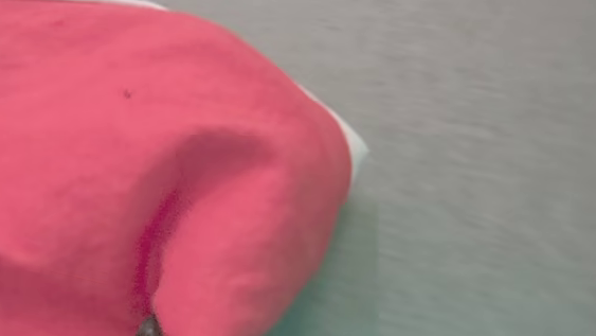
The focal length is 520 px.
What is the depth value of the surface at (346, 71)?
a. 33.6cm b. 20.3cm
b
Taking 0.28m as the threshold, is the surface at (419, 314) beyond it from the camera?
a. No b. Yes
a
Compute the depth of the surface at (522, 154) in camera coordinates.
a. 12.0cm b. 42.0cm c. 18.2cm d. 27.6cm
c
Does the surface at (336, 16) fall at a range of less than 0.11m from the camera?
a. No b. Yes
a
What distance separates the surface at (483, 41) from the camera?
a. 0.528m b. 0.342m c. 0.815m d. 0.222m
d
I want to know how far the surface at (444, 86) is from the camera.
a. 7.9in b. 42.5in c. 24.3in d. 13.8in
a
